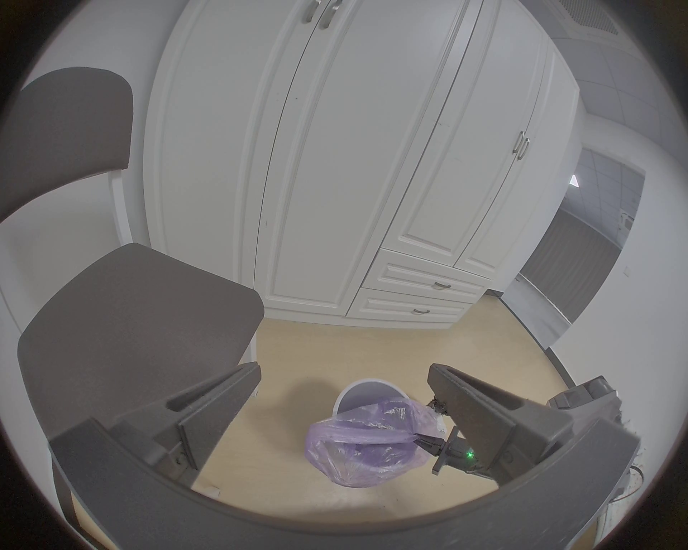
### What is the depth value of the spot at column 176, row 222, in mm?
440

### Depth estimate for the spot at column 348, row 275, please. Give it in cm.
69.0

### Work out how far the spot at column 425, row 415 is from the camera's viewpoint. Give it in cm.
36.3

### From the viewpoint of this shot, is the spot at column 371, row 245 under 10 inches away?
no

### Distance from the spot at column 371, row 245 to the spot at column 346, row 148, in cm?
31.6

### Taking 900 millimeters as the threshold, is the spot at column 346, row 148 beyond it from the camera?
no

